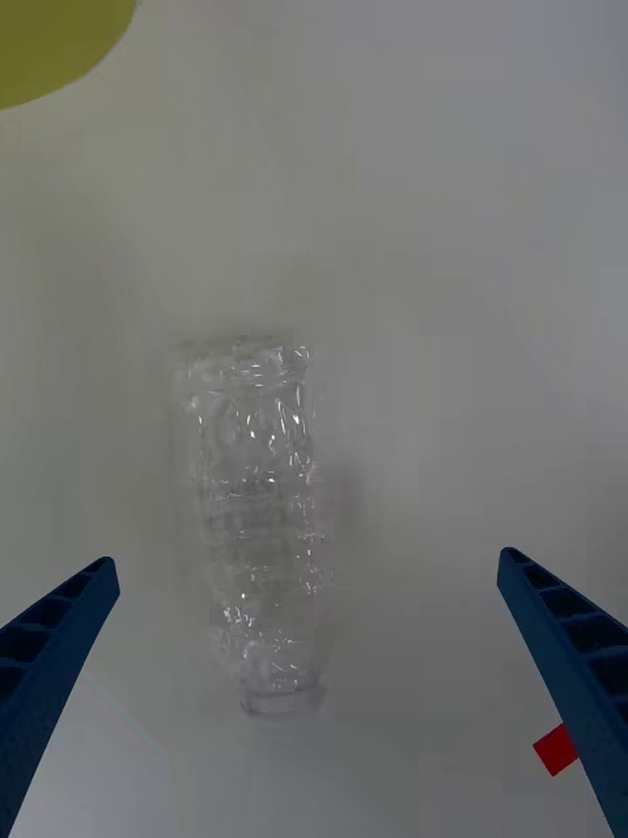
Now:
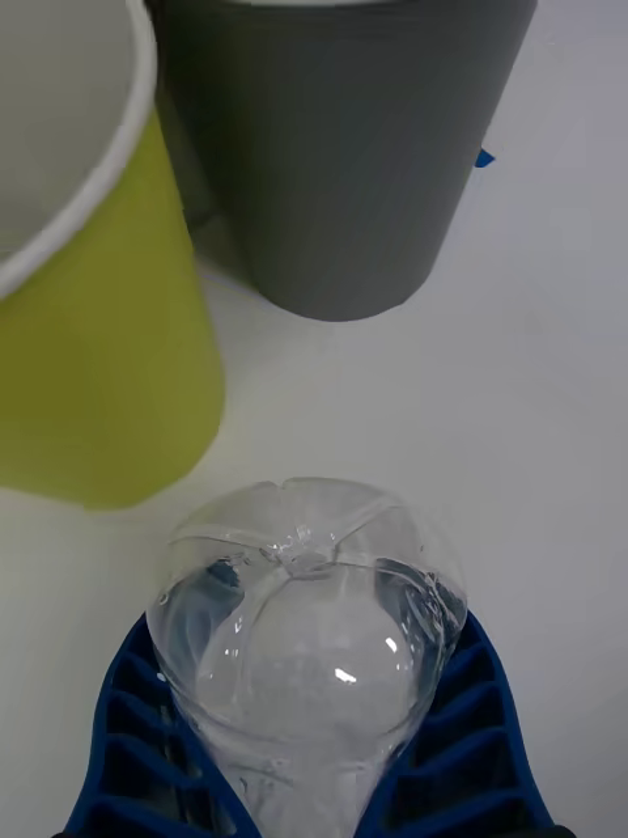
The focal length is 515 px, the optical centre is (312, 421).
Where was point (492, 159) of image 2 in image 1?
out of view
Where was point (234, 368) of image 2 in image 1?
out of view
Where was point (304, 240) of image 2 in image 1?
out of view
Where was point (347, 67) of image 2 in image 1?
out of view
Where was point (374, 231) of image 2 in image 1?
out of view
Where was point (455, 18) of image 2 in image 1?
out of view
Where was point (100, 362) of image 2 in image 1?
out of view
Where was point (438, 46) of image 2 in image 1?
out of view
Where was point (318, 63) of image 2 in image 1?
out of view
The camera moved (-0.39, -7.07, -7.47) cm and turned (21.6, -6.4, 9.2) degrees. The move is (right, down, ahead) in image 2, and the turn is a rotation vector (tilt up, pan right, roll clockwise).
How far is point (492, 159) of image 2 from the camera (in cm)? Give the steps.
Same point in image 1: out of view, so can't triangulate
Estimated depth ≈ 43.0 cm
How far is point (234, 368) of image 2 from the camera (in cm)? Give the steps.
Same point in image 1: out of view, so can't triangulate
Estimated depth ≈ 37.0 cm
